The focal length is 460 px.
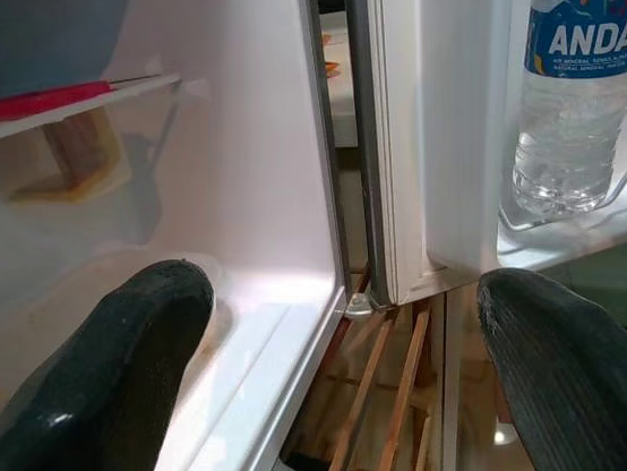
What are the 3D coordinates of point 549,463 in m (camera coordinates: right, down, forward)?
(0.038, 0.037, 0.075)

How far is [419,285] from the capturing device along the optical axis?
39.2 cm

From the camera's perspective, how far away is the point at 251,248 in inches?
16.36

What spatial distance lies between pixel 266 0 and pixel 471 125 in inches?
6.40

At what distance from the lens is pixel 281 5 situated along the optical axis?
316 mm

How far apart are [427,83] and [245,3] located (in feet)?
0.45

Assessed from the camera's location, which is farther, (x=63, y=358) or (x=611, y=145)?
(x=611, y=145)

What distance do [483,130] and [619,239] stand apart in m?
0.14

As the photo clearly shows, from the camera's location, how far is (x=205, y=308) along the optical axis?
0.314 feet

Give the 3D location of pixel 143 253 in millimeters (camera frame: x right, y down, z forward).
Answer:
(-144, 15, 384)

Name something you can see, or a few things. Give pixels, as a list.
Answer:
- water bottle (570, 95)

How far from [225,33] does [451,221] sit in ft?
0.70

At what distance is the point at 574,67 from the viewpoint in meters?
0.26

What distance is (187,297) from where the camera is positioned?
0.08 metres

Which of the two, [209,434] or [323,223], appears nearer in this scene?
[209,434]

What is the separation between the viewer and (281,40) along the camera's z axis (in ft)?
1.07

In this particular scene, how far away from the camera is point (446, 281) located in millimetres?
389
